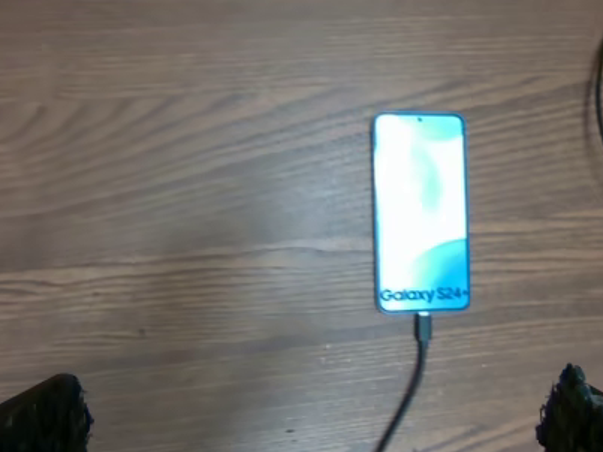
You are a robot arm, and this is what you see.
How long is a straight line from the fingertips to the phone at column 421, row 213? Use cm. Reply in plain English. -> Roughly 30.9 centimetres.
